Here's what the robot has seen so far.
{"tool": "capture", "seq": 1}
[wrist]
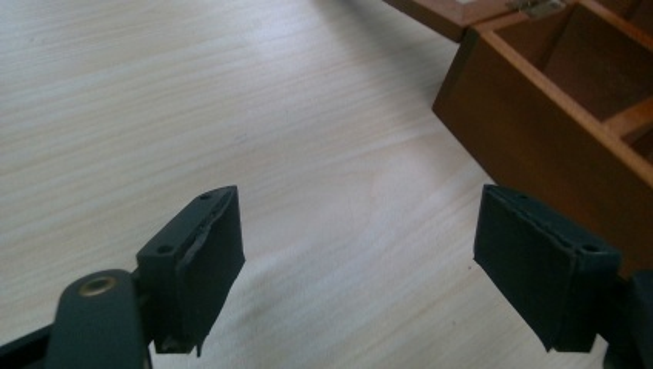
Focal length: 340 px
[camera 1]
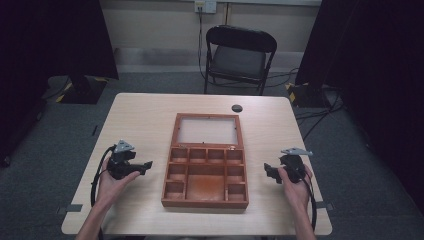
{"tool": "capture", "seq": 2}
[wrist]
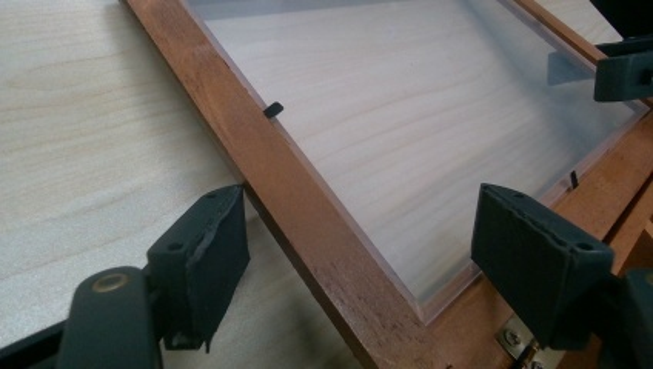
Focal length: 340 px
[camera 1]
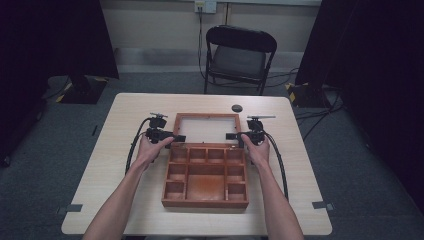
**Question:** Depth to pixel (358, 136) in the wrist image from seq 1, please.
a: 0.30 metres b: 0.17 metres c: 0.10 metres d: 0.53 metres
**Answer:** b

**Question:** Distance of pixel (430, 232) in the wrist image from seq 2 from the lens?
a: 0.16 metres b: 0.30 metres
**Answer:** a

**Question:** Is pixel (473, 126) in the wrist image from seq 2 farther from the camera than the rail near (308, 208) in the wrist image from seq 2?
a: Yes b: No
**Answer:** a

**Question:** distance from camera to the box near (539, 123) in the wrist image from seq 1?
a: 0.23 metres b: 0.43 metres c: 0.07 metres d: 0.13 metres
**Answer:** d

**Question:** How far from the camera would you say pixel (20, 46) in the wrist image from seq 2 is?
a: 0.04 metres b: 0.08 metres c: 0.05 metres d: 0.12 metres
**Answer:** d

